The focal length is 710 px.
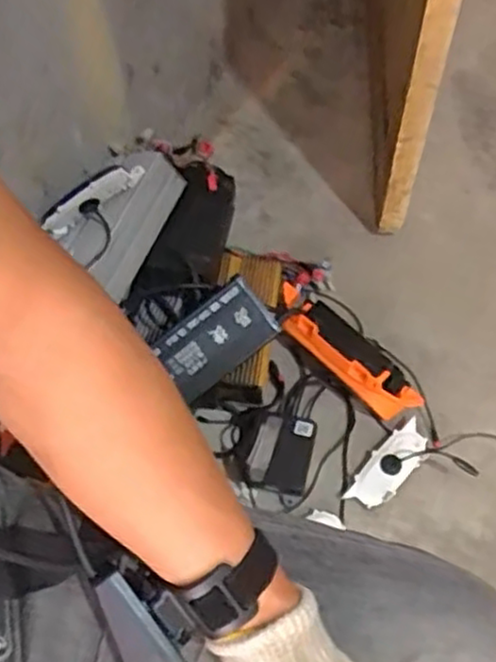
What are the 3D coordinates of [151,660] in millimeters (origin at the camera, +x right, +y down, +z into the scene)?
(-53, 181, 392)

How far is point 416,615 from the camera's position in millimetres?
450

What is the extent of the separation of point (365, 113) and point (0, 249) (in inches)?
46.19

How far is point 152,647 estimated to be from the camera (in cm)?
39.3

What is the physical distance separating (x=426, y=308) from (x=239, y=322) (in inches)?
14.48

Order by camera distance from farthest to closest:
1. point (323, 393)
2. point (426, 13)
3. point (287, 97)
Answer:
point (287, 97)
point (323, 393)
point (426, 13)

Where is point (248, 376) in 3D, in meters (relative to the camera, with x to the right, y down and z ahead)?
(0.002, 0.064, 0.993)

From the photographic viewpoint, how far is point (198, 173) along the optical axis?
3.538 feet

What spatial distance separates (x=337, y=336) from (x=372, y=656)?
613 millimetres

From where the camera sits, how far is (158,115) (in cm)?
126.2

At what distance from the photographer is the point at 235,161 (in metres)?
1.320

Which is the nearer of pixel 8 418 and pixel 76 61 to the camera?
pixel 8 418

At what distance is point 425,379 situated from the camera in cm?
107.1

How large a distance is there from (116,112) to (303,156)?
399 mm

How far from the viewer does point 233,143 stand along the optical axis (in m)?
1.351

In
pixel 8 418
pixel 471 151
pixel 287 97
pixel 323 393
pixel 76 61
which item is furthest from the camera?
pixel 287 97

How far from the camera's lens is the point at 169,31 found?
1.207 metres

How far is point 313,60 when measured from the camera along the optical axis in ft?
4.977

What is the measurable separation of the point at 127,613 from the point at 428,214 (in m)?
0.987

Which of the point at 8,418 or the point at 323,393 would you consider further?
the point at 323,393

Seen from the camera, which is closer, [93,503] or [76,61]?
[93,503]

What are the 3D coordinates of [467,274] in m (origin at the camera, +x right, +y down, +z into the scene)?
(0.365, -0.094, 1.170)

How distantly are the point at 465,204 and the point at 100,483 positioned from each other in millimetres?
1024
